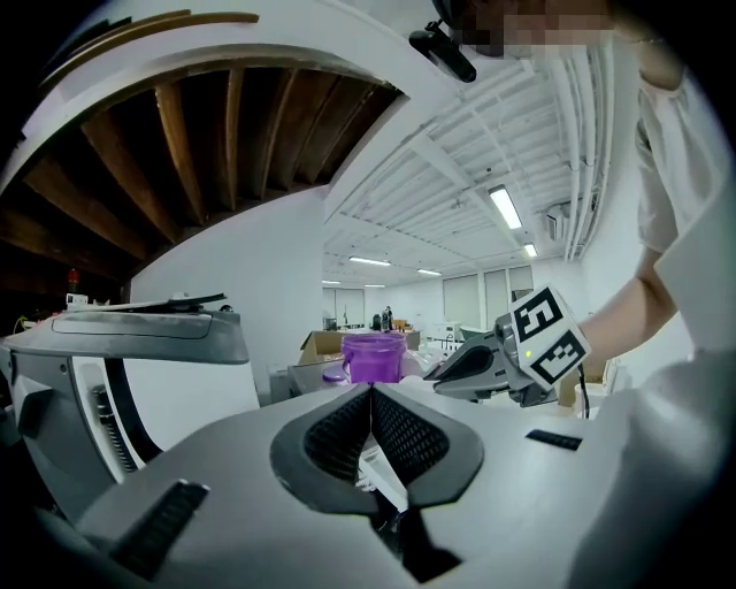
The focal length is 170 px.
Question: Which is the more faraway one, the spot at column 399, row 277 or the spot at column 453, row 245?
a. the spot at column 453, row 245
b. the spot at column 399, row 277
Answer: b.

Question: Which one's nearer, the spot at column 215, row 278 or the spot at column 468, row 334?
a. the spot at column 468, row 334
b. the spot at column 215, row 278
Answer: b.

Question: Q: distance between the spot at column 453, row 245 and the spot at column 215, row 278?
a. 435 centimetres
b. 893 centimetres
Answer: a.

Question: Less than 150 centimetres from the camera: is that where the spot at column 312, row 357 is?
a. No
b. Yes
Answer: b.

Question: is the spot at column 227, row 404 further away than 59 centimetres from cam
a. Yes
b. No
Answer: b.

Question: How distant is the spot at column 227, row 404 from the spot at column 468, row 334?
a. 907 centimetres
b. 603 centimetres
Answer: b.

